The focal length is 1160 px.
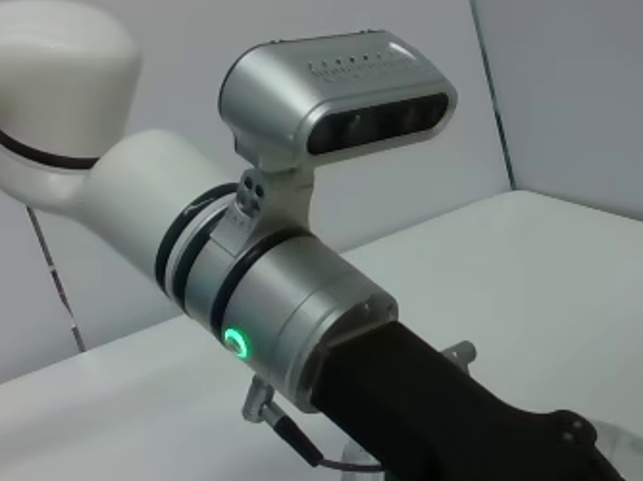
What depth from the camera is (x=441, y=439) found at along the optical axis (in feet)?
1.382

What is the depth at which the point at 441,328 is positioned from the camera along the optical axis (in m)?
0.796

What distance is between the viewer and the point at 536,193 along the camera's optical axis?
3.385ft

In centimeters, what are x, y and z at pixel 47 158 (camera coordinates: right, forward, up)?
(-11.9, 51.9, 3.6)

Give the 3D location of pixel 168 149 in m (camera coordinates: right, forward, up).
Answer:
(-0.068, 0.524, 0.041)

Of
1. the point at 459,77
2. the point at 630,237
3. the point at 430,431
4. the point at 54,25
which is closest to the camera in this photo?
the point at 430,431

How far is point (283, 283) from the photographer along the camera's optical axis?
1.541 feet

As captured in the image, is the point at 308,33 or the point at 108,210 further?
the point at 308,33

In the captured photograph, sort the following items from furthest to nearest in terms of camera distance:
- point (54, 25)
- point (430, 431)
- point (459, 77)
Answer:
point (459, 77)
point (54, 25)
point (430, 431)

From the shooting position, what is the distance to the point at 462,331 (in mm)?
779

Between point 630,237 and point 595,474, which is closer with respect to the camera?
point 595,474

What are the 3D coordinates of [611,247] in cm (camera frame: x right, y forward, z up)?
(21.5, 85.5, -0.5)

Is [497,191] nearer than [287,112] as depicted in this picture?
No

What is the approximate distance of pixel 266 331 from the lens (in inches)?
18.41

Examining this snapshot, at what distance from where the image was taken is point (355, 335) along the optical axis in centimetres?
46.5

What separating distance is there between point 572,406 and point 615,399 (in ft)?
0.077

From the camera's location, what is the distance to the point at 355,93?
44.2 cm

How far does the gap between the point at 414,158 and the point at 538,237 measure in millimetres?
156

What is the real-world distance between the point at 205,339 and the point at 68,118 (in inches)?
16.03

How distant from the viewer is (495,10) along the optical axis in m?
0.986

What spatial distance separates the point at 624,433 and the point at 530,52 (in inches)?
20.72

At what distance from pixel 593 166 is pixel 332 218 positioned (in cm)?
22.8

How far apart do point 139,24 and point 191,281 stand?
1.559 feet
